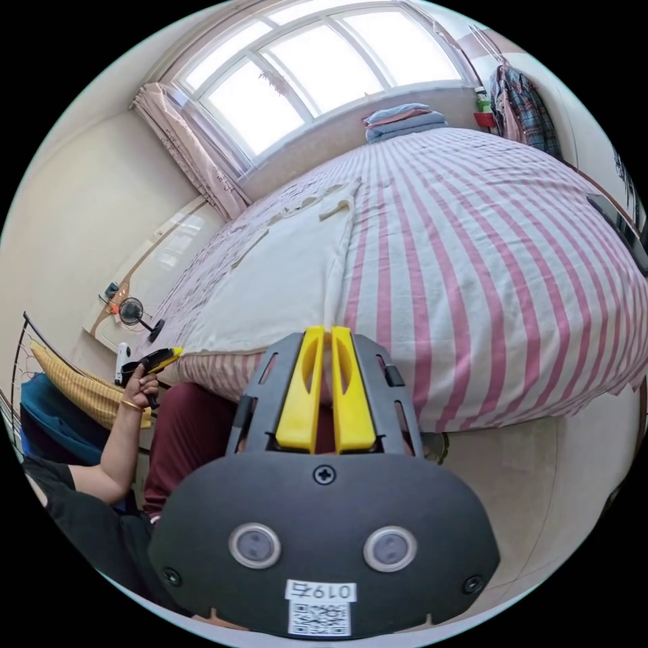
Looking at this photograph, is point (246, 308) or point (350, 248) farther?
point (246, 308)

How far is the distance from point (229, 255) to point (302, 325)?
3.473ft

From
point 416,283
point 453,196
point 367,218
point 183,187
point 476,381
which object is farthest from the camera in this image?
point 183,187

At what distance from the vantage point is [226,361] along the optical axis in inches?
14.83

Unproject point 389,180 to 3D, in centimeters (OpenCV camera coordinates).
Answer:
(20.8, -49.6, 50.0)

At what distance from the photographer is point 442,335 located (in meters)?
0.183

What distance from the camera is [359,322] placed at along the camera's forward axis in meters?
0.239

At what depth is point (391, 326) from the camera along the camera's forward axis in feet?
0.712

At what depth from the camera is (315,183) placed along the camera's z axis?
1037 millimetres

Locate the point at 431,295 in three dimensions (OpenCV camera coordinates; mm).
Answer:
(129, -41, 210)

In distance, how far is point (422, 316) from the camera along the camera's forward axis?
0.204 m

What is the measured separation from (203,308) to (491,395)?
0.893 metres

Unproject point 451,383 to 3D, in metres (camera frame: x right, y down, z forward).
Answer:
(0.130, 0.057, 0.169)

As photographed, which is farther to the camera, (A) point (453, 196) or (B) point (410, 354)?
(A) point (453, 196)

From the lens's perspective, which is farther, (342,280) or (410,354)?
(342,280)

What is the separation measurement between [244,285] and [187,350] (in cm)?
29.5

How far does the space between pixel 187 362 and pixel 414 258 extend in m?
0.703

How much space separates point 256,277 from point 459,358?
1.741 ft

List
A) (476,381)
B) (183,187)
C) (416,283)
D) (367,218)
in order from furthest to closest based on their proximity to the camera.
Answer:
1. (183,187)
2. (367,218)
3. (416,283)
4. (476,381)

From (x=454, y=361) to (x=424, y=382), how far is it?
1.58 inches

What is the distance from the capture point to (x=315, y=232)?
1.652ft

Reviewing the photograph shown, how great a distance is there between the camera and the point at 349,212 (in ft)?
1.465

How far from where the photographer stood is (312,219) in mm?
593
